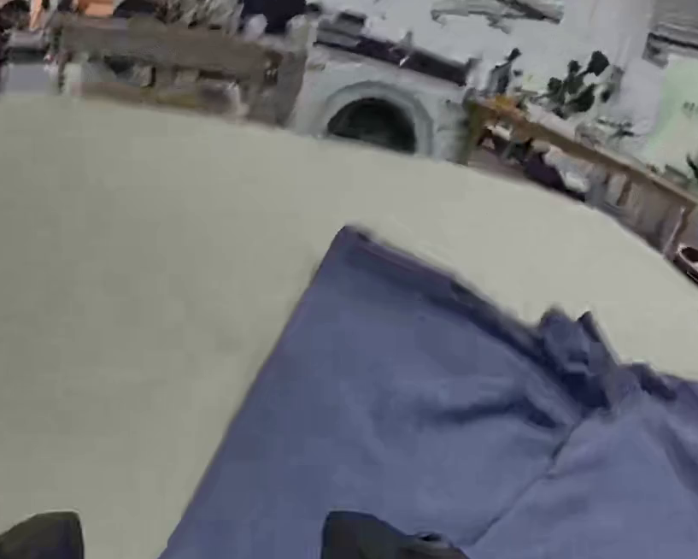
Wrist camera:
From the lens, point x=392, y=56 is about 62.3 in away.
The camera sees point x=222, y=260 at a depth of 18.1 in.
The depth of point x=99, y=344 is 11.9 in.
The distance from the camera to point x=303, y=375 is 13.7 in.
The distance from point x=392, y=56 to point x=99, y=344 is 61.0 in.
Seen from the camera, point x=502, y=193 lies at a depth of 46.6 in.
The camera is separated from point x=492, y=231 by 33.8 in.
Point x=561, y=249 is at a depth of 36.2 in.
